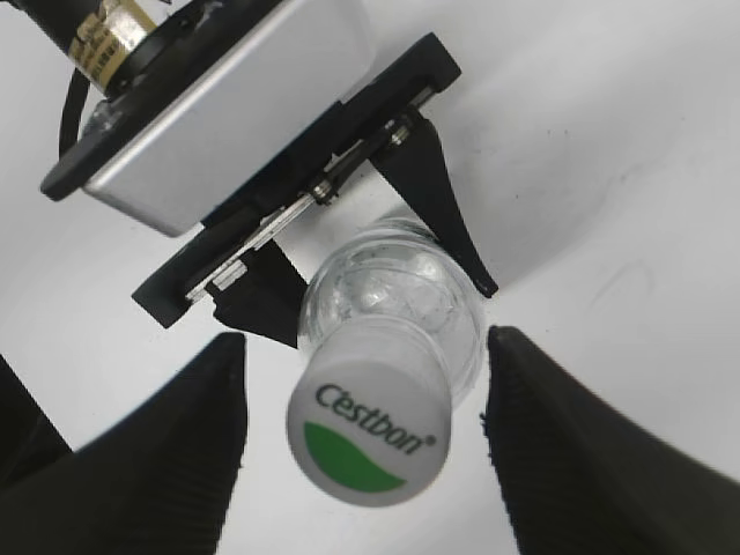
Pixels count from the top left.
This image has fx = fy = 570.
**fingers -> the bottle: lateral, vertical, depth in centimetres? A rough figure will do. Return JSON. Count left and up and forward as positive.**
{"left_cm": 0, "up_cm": 1, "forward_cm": 0}

